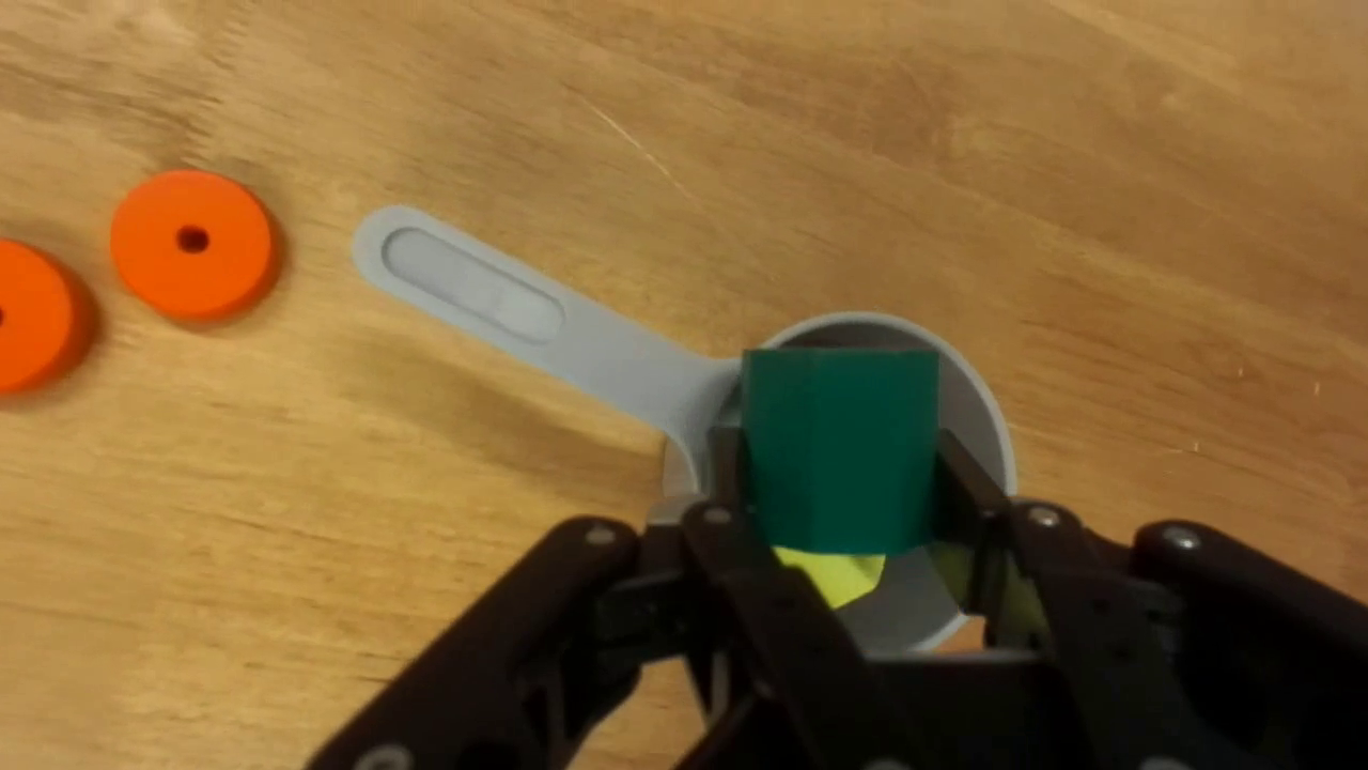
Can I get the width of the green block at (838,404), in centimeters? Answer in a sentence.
The span of the green block at (838,404) from edge to edge is 3.6 cm.
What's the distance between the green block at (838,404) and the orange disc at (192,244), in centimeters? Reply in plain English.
Straight-line distance, the green block at (838,404) to the orange disc at (192,244): 16.6 cm.
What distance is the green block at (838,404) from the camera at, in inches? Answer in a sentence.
The depth of the green block at (838,404) is 5.7 in.
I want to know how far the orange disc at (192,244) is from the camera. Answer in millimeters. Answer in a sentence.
The orange disc at (192,244) sits 198 mm from the camera.
